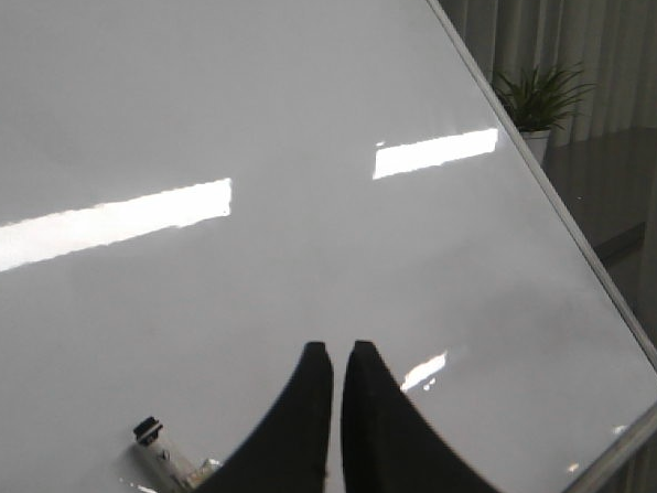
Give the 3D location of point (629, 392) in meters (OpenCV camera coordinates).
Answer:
(0.288, 0.138, 0.524)

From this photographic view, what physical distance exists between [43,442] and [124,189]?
16.2 centimetres

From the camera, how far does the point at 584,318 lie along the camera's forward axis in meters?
0.537

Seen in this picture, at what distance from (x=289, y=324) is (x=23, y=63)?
0.255m

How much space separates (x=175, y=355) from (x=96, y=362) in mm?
46

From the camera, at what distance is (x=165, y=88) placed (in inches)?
16.40

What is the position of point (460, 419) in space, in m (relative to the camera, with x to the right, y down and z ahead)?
(0.103, 0.135, 0.429)

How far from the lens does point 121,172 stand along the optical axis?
0.378m

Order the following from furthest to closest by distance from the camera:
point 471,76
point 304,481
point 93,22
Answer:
point 471,76 → point 93,22 → point 304,481

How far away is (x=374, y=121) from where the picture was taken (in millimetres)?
507

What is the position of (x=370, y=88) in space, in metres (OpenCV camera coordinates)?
(0.041, -0.153, 0.520)

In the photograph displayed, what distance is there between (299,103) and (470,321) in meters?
0.241

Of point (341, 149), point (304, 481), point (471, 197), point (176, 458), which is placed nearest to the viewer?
point (304, 481)

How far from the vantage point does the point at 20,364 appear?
0.310m

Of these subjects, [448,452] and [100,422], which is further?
[100,422]

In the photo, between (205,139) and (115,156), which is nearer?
(115,156)

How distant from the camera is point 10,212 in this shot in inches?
13.26

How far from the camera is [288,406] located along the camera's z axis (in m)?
0.087

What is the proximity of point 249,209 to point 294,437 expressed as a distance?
0.345 m

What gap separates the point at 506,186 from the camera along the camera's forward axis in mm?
560

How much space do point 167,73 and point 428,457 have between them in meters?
0.408

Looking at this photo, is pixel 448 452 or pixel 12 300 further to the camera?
pixel 12 300

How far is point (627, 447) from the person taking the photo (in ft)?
1.620
